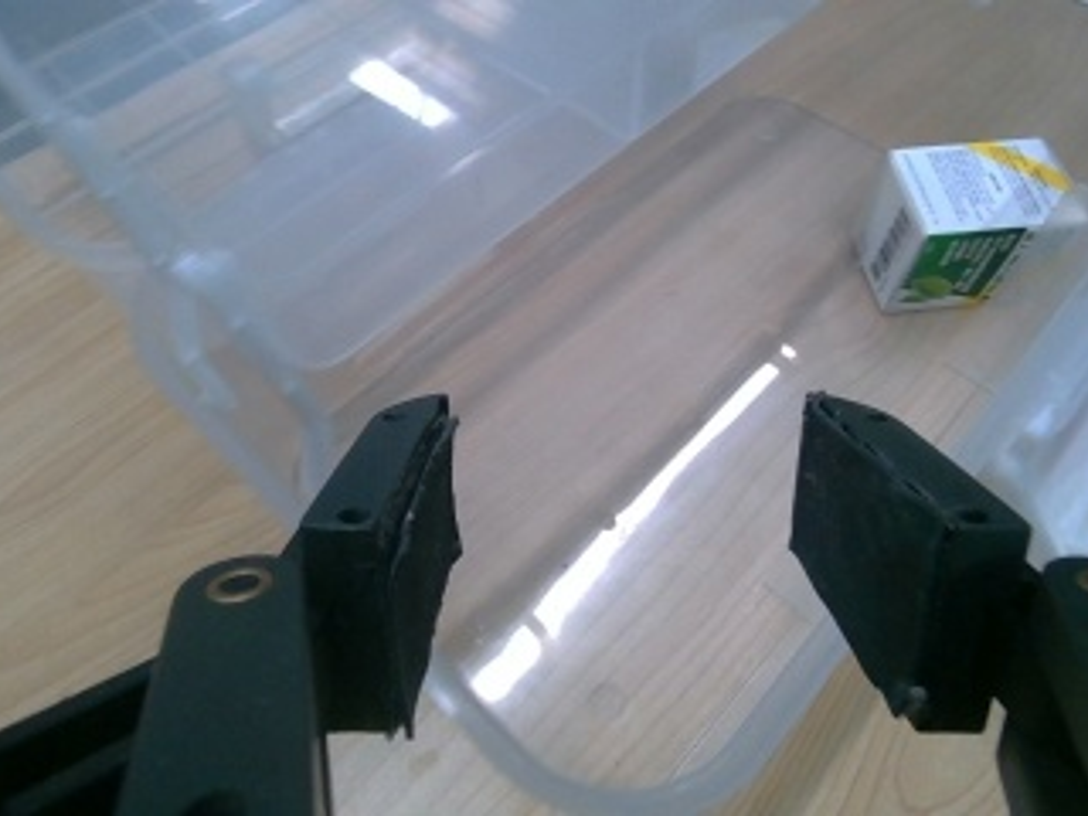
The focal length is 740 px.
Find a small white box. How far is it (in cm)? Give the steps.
Position in the image: (963, 198)
Edges: (957, 143), (971, 299)
Size in pixels = sqrt((971 - 957)^2 + (299 - 143)^2) = 157 px
True size ≈ 6.0 cm
Distance from the camera = focal length * true size / size in pixels = 740 * 6.0 / 157 = 28.3 cm
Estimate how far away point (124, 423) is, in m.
0.290
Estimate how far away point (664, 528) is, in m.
0.260
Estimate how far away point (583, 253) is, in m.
0.327
